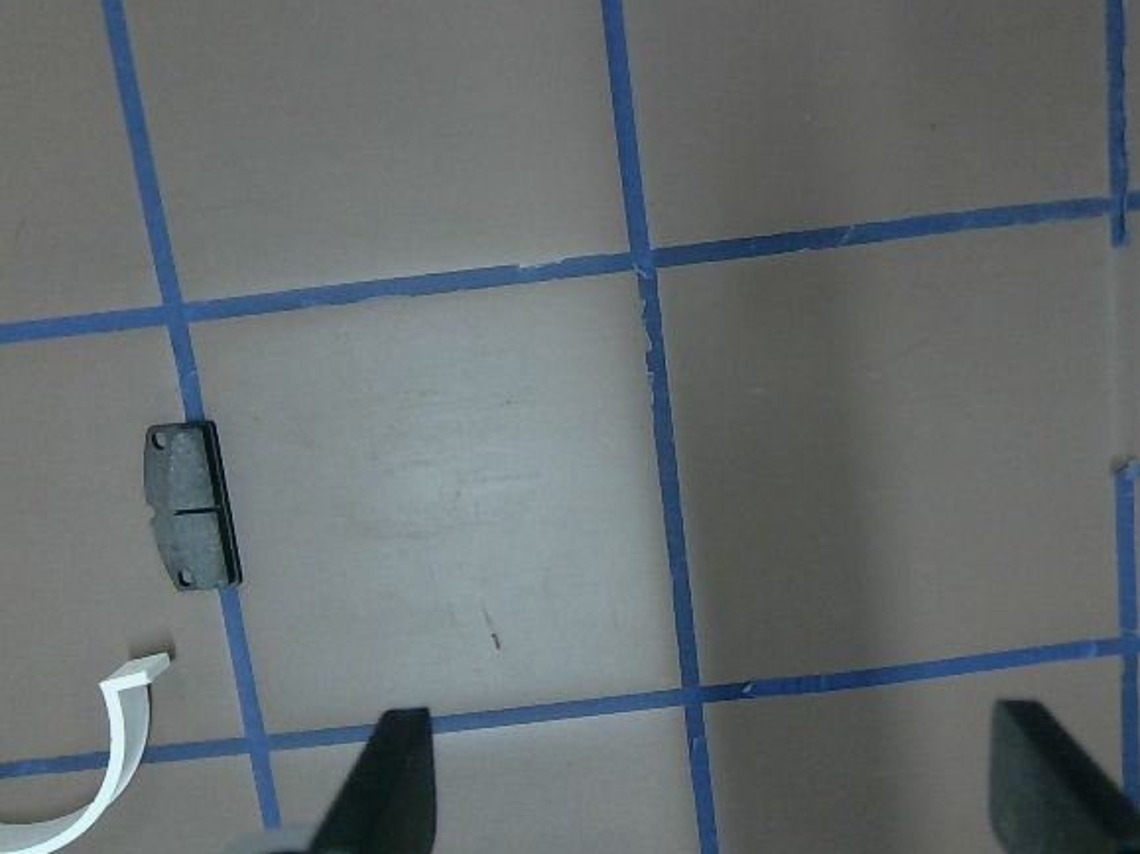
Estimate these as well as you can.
Along its longest axis, how long is the block near column 193, row 504? Reply in plain English.
=> That's around 90 mm.
Edge to edge, how wide is the block near column 193, row 504? Reply in plain English.
=> 41 mm, roughly.
Find the distance between the block near column 193, row 504 and the camera. Reply in plain English.
=> 472 mm or so.
